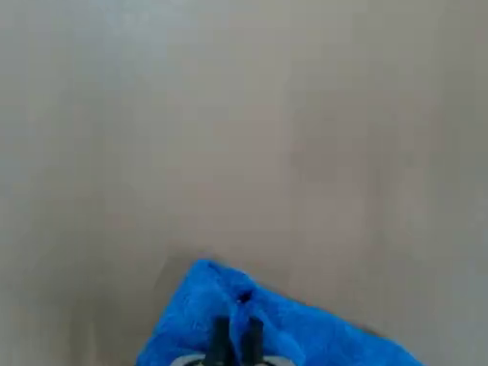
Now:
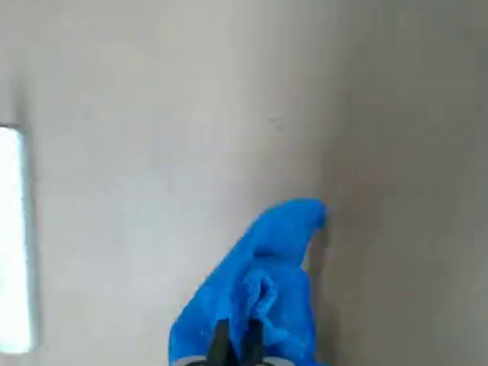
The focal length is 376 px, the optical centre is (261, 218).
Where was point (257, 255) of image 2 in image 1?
moved
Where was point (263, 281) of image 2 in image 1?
moved
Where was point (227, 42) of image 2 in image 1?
out of view
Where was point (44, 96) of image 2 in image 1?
out of view
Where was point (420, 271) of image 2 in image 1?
out of view
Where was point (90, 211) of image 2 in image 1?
out of view
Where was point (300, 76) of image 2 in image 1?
out of view
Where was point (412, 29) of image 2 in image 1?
[136, 77]
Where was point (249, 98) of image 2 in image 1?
out of view
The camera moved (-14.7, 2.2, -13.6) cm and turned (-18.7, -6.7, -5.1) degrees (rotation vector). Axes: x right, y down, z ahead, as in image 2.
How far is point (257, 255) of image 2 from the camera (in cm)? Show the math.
Match in image 1: it moved, so can't triangulate
Depth by eye: about 17.3 cm
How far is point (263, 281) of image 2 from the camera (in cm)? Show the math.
Match in image 1: it moved, so can't triangulate
Depth by eye: about 15.8 cm
